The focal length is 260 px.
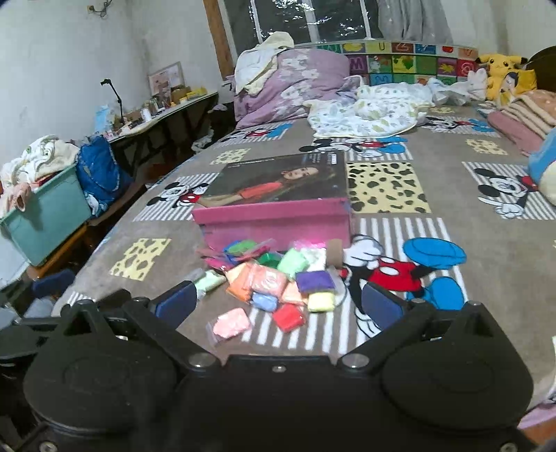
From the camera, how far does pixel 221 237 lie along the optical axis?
48.7 cm

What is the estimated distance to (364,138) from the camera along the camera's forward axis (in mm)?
890

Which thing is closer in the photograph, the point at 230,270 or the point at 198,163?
the point at 230,270

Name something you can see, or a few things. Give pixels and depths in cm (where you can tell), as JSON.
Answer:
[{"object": "teal bin", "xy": [45, 212]}, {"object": "desk", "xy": [169, 114], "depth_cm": 145.8}, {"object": "pink packet", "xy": [231, 323], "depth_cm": 36.1}, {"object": "box", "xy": [275, 212], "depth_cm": 43.2}]

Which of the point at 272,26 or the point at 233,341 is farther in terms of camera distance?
the point at 272,26

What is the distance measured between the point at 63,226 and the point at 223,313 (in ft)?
3.627

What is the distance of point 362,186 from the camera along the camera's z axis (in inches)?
24.22

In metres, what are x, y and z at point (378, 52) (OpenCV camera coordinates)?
(0.685, -1.185, 1.394)

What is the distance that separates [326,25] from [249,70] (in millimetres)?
731

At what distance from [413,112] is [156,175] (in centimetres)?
184.1

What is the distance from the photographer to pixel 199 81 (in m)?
1.884

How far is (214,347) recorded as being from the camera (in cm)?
34.4

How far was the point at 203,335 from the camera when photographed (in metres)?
0.363

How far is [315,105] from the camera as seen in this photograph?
121.4 cm

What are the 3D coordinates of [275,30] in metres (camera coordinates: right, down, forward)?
(-0.028, -1.424, 1.504)

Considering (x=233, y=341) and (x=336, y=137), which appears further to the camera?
(x=336, y=137)

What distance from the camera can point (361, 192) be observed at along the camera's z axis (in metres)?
0.597

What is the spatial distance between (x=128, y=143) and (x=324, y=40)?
5.449 ft
